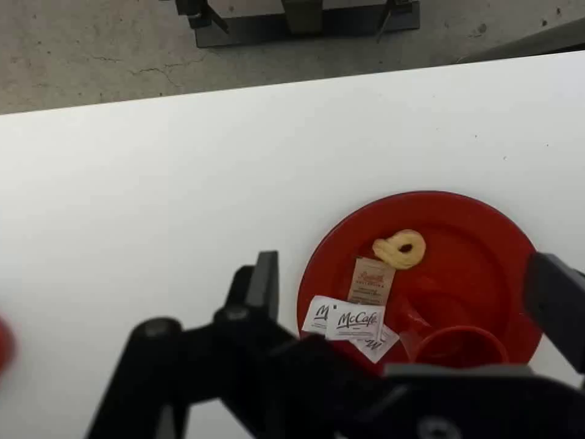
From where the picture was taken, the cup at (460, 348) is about 0.482 m away.
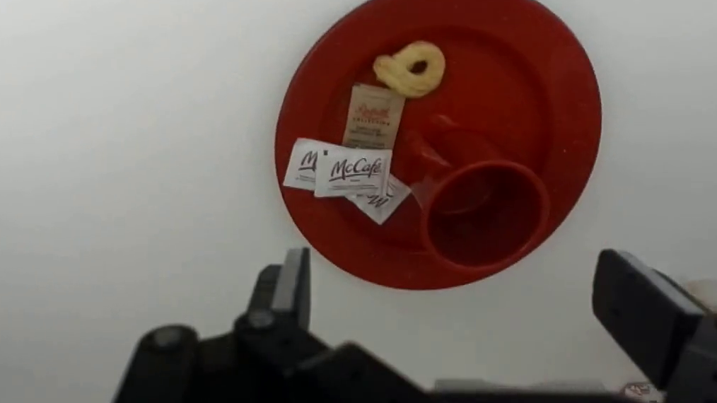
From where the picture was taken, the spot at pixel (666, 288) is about 0.134 m away.
